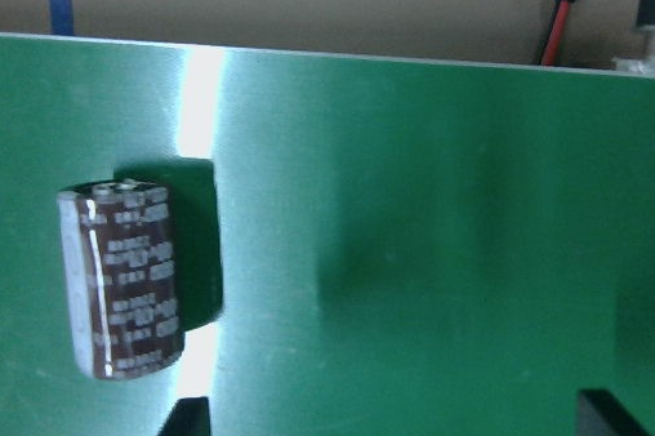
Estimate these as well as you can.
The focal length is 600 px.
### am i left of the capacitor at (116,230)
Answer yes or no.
No

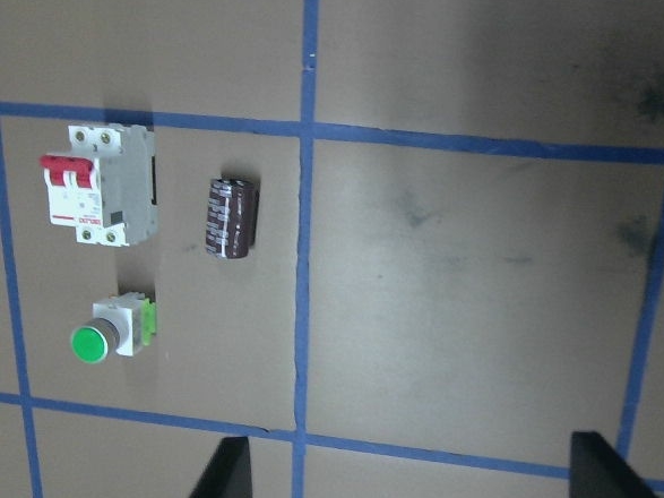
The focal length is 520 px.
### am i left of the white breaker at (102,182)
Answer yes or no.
No

